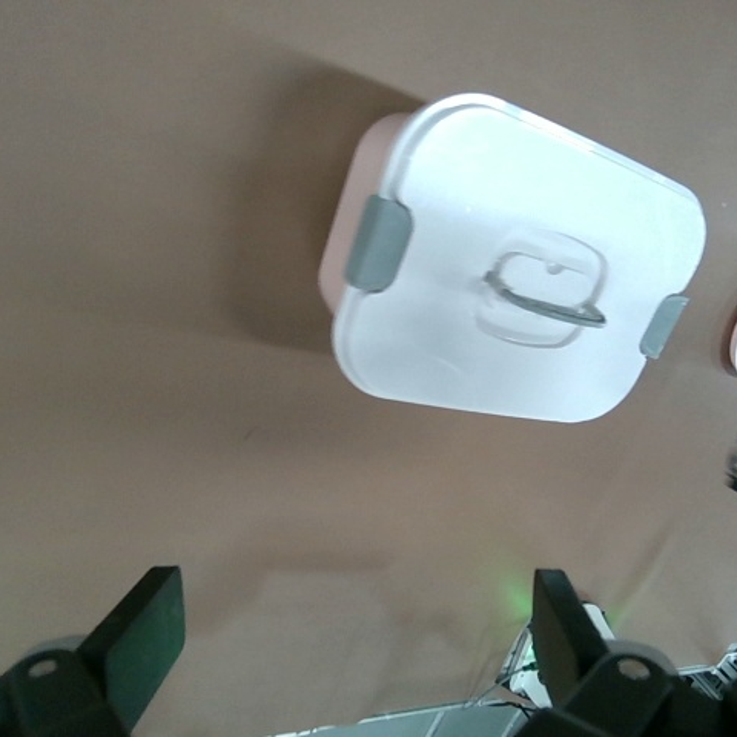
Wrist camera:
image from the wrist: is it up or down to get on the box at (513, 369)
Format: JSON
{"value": "up"}
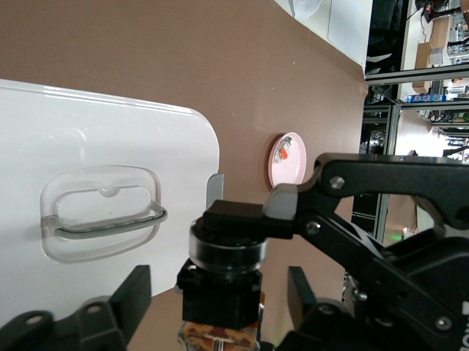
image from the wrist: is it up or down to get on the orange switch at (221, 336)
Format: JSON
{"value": "down"}
